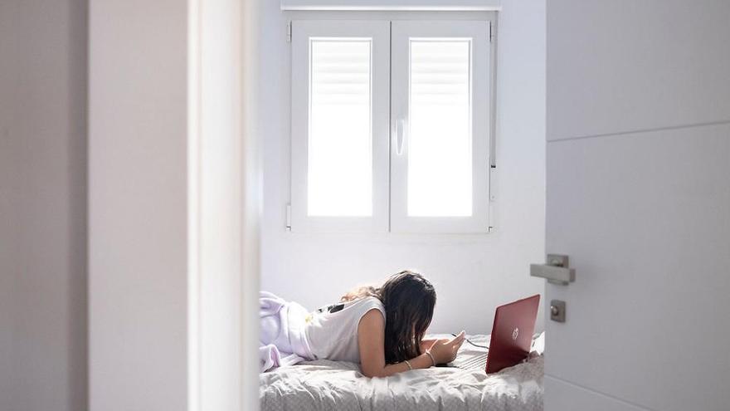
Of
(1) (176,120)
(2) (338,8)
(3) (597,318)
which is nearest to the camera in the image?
(1) (176,120)

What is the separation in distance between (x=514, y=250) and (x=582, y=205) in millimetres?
1964

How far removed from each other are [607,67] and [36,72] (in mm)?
927

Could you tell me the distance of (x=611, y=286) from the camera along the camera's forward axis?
1104 mm

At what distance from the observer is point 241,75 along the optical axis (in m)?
0.60

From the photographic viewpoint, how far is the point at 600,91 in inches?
44.4

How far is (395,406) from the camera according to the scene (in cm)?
194

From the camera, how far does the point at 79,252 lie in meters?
0.55

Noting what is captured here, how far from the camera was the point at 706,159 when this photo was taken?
939 mm

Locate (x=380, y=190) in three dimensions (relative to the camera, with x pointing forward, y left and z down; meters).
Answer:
(3.04, -0.08, -0.07)

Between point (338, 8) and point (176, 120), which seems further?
point (338, 8)

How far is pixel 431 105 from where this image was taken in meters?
3.04

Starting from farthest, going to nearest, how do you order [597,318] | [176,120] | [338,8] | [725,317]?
[338,8] → [597,318] → [725,317] → [176,120]

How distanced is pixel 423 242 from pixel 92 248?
8.56ft

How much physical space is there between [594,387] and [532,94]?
216cm

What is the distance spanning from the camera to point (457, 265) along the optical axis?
3.08 meters

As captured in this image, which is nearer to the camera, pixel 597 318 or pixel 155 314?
pixel 155 314

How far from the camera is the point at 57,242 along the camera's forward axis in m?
0.55

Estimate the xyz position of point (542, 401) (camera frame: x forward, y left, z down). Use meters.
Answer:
(1.93, -0.55, 0.61)

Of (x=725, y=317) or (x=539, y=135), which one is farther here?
(x=539, y=135)

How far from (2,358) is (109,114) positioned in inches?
9.7

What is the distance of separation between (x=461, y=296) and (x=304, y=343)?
101 centimetres

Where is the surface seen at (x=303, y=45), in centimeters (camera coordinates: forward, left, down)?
(303, 30, -78)
